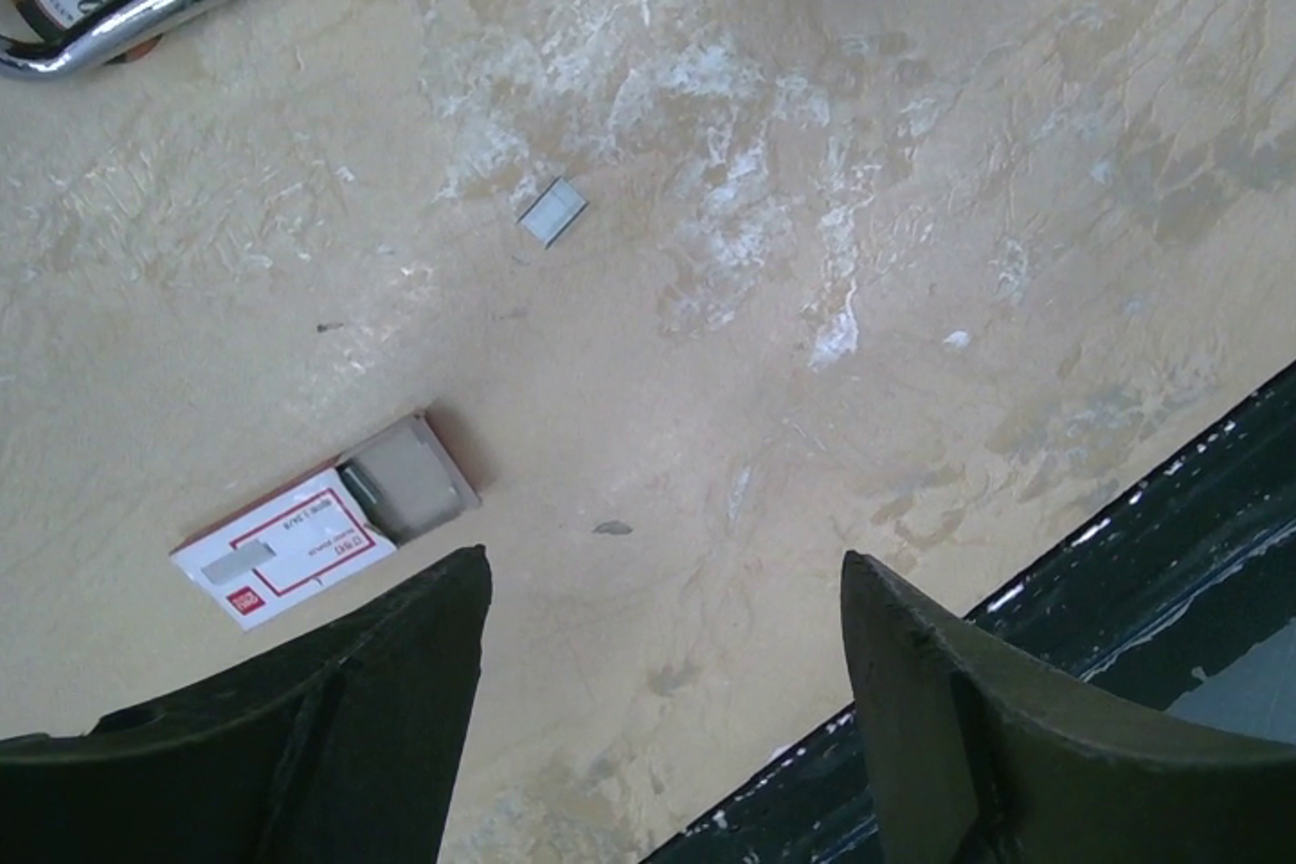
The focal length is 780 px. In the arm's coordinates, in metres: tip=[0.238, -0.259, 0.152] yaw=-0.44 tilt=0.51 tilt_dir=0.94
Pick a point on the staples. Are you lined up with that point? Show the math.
Staples: at (553, 211)
Spot straight below the gripper: (639, 375)
Offset right in the picture ~ -0.028 m
Offset up in the picture ~ 0.057 m
Picture right, in the arm's axes = (cos(yaw), sin(yaw)) = (cos(-0.44), sin(-0.44)) = (0.905, -0.426)
Picture up, in the arm's axes = (-sin(yaw), cos(yaw)) = (0.426, 0.905)
Move = offset right * picture right + offset up * picture up = -0.028 * (0.905, -0.426) + 0.057 * (0.426, 0.905) = (-0.001, 0.064) m
New position = tip + move = (0.238, -0.259) + (-0.001, 0.064) = (0.237, -0.195) m
Distance to move = sqrt((-0.001)**2 + 0.064**2) = 0.064 m
Lined up (within 0.02 m)? 0.064 >= 0.02, so no
